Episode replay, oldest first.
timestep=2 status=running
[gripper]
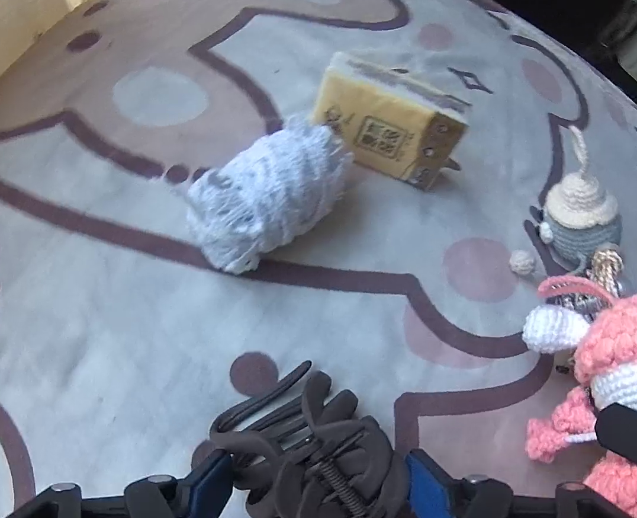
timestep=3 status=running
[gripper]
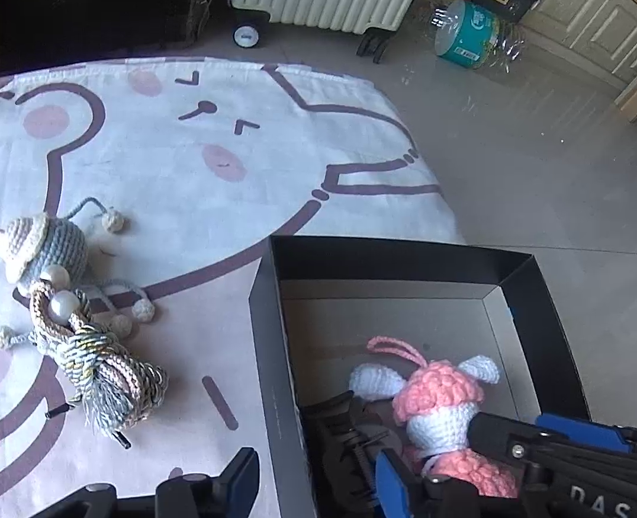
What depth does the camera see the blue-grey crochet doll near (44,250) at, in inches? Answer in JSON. {"value_in": 8.6}
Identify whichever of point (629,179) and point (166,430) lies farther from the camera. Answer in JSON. {"value": "point (629,179)"}
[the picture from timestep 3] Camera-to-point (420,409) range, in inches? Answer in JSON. {"value_in": 9.2}
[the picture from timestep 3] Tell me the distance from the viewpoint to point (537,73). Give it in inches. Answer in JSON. {"value_in": 49.2}
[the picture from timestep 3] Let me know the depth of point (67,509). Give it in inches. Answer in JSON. {"value_in": 2.8}
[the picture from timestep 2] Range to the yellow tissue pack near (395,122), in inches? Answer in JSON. {"value_in": 8.3}
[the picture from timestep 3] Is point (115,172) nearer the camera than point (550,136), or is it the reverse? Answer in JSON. {"value": "point (115,172)"}
